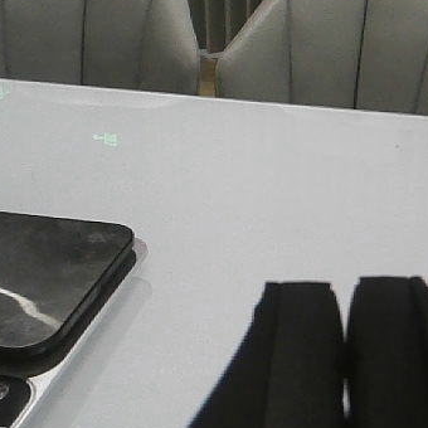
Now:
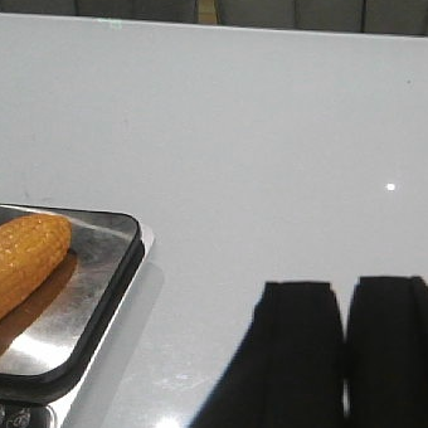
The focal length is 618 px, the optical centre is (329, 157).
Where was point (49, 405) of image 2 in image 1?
[29, 380]
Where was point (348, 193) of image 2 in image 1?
[337, 229]
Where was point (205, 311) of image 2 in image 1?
[192, 318]
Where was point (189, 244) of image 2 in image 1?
[179, 263]
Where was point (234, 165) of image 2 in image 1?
[227, 203]
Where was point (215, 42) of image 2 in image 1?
[214, 109]
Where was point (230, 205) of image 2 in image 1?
[222, 234]
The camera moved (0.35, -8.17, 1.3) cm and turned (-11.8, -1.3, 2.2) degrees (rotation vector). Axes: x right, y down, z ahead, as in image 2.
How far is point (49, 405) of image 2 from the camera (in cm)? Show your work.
Same point in image 1: (29, 380)
Lens distortion: small
Without the rotation = (29, 380) rotated by (11.8, 1.3, -2.2) degrees = (67, 253)
Shift in y = 253 - 405 = -152 px
Pixels from centre = 253 - 157 = 96 px
Depth = (focal length * move down - pixels from centre * move ahead) / shift = (618 * (-8.17) - 96 * 1.3) / (-152) = (-5049.06 - 124.8) / (-152) = -5173.86 / (-152) = 34.0 cm
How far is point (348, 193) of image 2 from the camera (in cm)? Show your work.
Same point in image 1: (337, 229)
Lens distortion: small
Without the rotation = (337, 229) rotated by (11.8, 1.3, -2.2) degrees = (351, 101)
Shift in y = 101 - 193 = -92 px
Pixels from centre = 101 - 157 = -56 px
Depth = (focal length * move down - pixels from centre * move ahead) / shift = (618 * (-8.17) - (-56) * 1.3) / (-92) = (-5049.06 - (-72.8)) / (-92) = -4976.26 / (-92) = 54.1 cm
